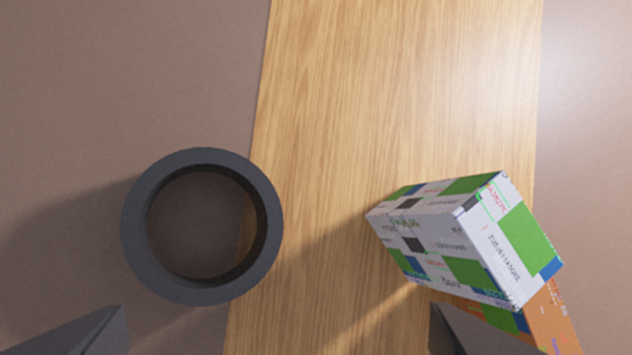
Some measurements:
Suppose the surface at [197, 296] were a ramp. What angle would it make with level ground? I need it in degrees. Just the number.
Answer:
0
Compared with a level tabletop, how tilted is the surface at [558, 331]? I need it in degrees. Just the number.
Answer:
0
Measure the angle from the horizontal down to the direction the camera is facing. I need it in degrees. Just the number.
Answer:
73
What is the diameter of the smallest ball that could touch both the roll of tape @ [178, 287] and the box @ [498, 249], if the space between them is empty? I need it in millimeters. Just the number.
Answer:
75
